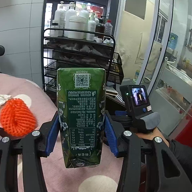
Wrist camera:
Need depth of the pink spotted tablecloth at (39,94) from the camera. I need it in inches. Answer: 13 in.
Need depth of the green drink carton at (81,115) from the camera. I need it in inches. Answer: 4 in.
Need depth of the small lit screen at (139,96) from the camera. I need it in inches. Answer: 9 in.
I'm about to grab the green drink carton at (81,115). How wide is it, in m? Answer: Around 0.04 m, I'd say.
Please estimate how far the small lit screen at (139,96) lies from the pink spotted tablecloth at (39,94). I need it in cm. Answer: About 29 cm, straight-line.
